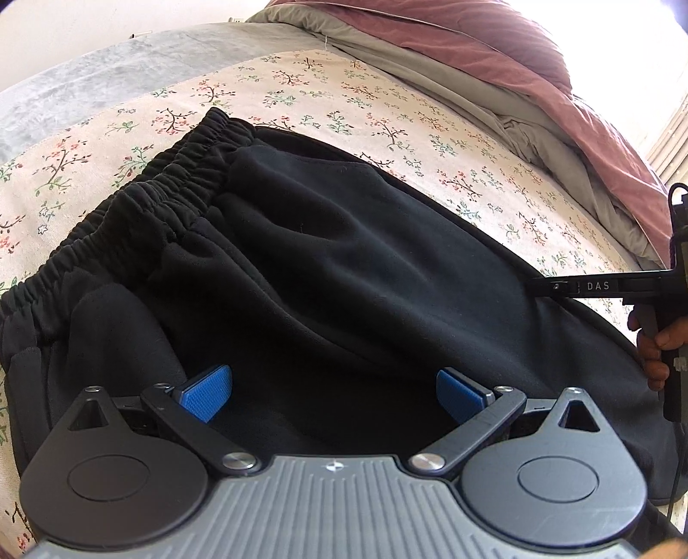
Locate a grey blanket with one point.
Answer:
(86, 78)

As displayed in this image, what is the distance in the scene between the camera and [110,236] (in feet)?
0.466

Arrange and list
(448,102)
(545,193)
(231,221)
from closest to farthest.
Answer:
(231,221)
(545,193)
(448,102)

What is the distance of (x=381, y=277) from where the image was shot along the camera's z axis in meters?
0.184

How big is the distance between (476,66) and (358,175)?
0.507 m

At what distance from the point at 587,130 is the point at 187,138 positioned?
698mm

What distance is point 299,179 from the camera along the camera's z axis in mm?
218

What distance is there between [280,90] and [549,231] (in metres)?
0.404

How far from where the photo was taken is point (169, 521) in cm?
4.1

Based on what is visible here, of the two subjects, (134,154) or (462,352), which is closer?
(462,352)

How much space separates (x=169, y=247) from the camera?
145mm

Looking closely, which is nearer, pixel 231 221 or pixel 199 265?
pixel 199 265

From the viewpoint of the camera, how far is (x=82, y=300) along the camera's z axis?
12.1 centimetres

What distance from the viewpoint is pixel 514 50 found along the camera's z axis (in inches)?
17.37

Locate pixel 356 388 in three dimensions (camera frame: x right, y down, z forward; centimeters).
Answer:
(1.1, 4.6, 15.3)

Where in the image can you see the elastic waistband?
[142,207]

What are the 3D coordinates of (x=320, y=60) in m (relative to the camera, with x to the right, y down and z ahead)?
(-0.023, -0.401, 0.443)

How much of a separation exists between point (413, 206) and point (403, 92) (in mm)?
367

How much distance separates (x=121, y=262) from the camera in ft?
0.465
